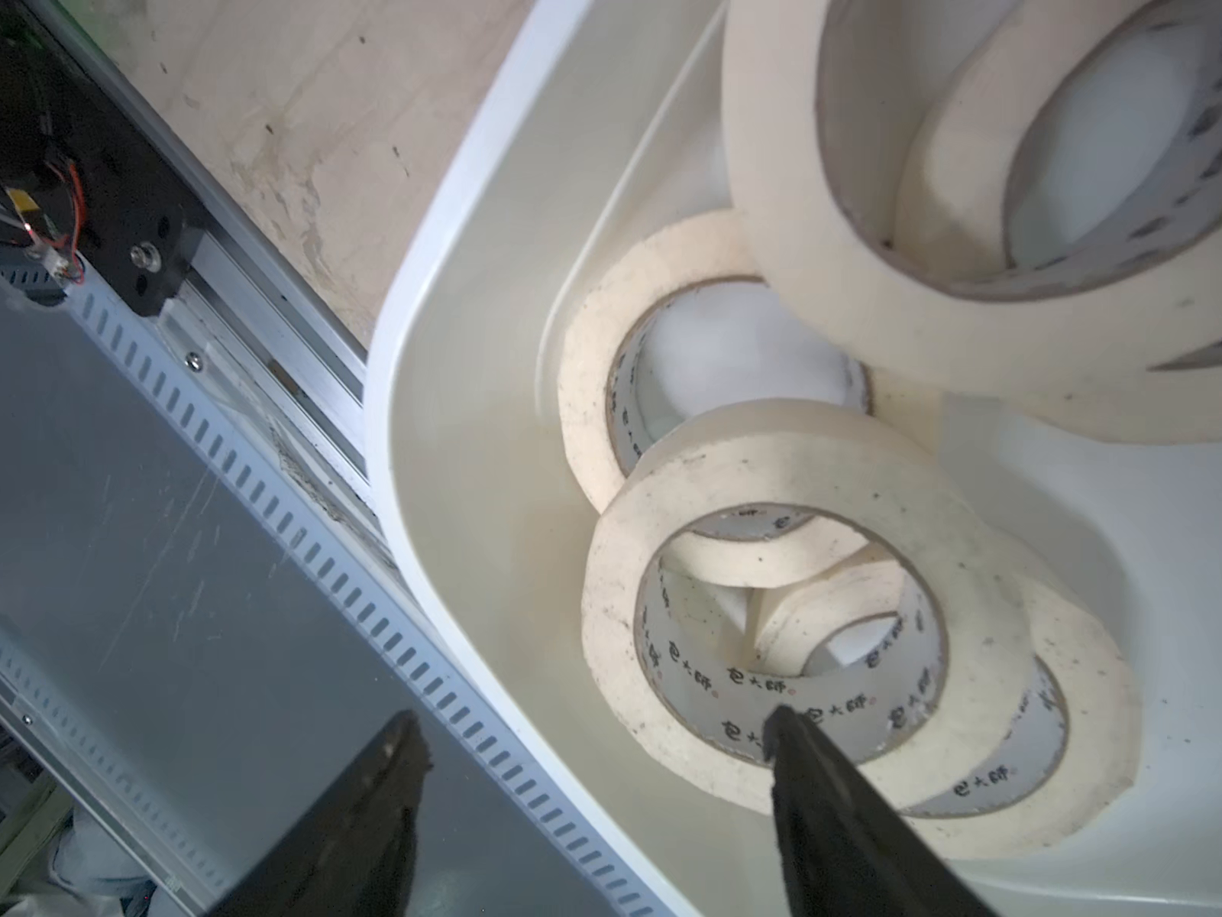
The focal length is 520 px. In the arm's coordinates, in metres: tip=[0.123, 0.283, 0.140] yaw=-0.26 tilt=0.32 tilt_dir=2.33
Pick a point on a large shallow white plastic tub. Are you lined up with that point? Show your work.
Large shallow white plastic tub: at (1191, 539)
Spot straight below the gripper: (656, 585)
Error right in the image ≈ 0.165 m
Error up in the image ≈ 0.002 m
Image right, in the arm's axes = (cos(yaw), sin(yaw)) = (cos(-0.26), sin(-0.26)) = (0.966, -0.257)
Image up, in the arm's axes = (-sin(yaw), cos(yaw)) = (0.257, 0.966)
Move = error right · image right + error up · image up = 0.165 · (0.966, -0.257) + 0.002 · (0.257, 0.966) = (0.160, -0.040) m
Goal = tip + move = (0.123, 0.283) + (0.160, -0.040) = (0.283, 0.243) m
Length of the move = √(0.160² + (-0.040)²) = 0.165 m
Lined up (within 0.02 m)? 0.165 ≥ 0.02, so no
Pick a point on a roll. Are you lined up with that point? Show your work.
Roll: at (916, 711)
Spot straight below the gripper: (656, 585)
Error right in the image ≈ 0.071 m
Error up in the image ≈ -0.025 m
Image right, in the arm's axes = (cos(yaw), sin(yaw)) = (cos(-0.26), sin(-0.26)) = (0.966, -0.257)
Image up, in the arm's axes = (-sin(yaw), cos(yaw)) = (0.257, 0.966)
Move = error right · image right + error up · image up = 0.071 · (0.966, -0.257) + (-0.025) · (0.257, 0.966) = (0.062, -0.042) m
Goal = tip + move = (0.123, 0.283) + (0.062, -0.042) = (0.185, 0.241) m
Length of the move = √(0.062² + (-0.042)²) = 0.075 m
Lined up (within 0.02 m)? 0.075 ≥ 0.02, so no
